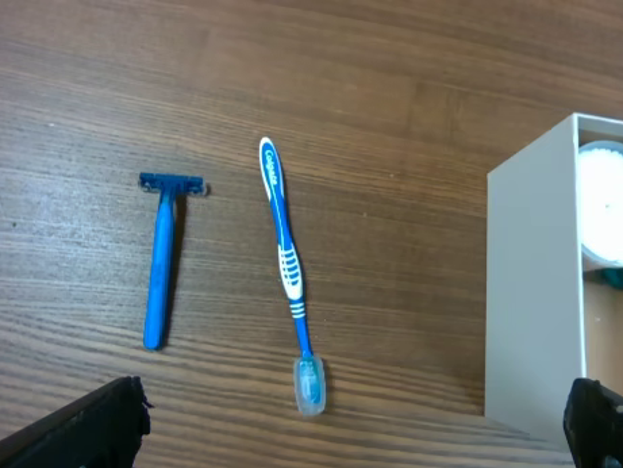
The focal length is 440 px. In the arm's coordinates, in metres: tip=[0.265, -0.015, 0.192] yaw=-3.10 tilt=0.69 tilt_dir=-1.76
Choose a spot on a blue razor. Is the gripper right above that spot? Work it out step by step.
Blue razor: at (172, 184)
Spot straight below the gripper: (298, 359)
Error right in the image ≈ -0.086 m
Error up in the image ≈ 0.110 m
Image right, in the arm's axes = (cos(yaw), sin(yaw)) = (cos(-3.10), sin(-3.10)) = (-0.999, -0.042)
Image up, in the arm's axes = (-sin(yaw), cos(yaw)) = (0.042, -0.999)
Move = error right × image right + error up × image up = -0.086 × (-0.999, -0.042) + 0.110 × (0.042, -0.999) = (0.091, -0.106) m
New position = tip + move = (0.265, -0.015) + (0.091, -0.106) = (0.356, -0.121) m
Length of the move = √(0.091² + (-0.106)²) = 0.140 m
Lined up (within 0.02 m)? 0.140 ≥ 0.02, so no
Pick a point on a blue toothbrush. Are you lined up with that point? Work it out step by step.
Blue toothbrush: at (310, 387)
Spot straight below the gripper: (298, 359)
Error right in the image ≈ 0.007 m
Error up in the image ≈ -0.016 m
Image right, in the arm's axes = (cos(yaw), sin(yaw)) = (cos(-3.10), sin(-3.10)) = (-0.999, -0.042)
Image up, in the arm's axes = (-sin(yaw), cos(yaw)) = (0.042, -0.999)
Move = error right × image right + error up × image up = 0.007 × (-0.999, -0.042) + (-0.016) × (0.042, -0.999) = (-0.008, 0.016) m
New position = tip + move = (0.265, -0.015) + (-0.008, 0.016) = (0.257, 0.001) m
Length of the move = √((-0.008)² + 0.016²) = 0.018 m
Lined up (within 0.02 m)? 0.018 < 0.02, so yes
